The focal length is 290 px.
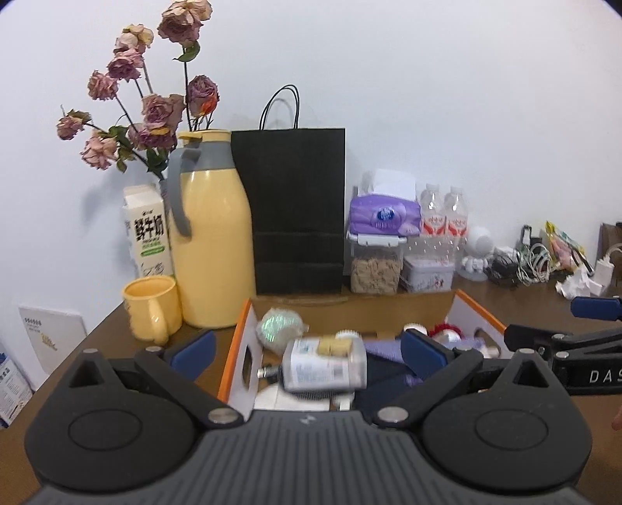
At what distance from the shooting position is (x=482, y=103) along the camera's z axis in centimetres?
57.3

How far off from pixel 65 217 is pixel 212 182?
62.0 centimetres

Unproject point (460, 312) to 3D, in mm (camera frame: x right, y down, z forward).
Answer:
(232, 80, 397)

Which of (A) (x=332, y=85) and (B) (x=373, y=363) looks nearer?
(B) (x=373, y=363)

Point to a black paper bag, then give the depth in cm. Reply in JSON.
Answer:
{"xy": [297, 210], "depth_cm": 54.3}

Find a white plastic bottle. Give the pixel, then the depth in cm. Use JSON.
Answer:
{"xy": [324, 367], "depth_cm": 26.0}

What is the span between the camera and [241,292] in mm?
459

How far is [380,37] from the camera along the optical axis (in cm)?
52.5

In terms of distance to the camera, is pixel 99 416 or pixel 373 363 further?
pixel 373 363

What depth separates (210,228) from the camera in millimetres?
402

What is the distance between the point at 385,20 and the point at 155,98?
557mm

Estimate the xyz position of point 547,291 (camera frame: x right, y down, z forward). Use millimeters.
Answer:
(604, 80, 550)

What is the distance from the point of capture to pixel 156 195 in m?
0.493

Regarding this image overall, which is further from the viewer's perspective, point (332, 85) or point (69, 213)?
point (69, 213)

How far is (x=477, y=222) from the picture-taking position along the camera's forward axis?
670mm

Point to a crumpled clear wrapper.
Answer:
(278,326)

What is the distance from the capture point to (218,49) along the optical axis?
0.525 m

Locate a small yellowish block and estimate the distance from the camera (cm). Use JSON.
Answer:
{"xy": [334, 347], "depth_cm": 26.6}

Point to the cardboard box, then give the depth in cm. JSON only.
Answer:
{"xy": [350, 311], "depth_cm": 41.3}

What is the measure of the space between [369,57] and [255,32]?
0.897 ft

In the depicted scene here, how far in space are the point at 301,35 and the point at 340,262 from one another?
0.533m

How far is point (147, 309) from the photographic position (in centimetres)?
37.6

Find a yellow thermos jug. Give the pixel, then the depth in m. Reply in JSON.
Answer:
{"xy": [212, 241], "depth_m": 0.409}
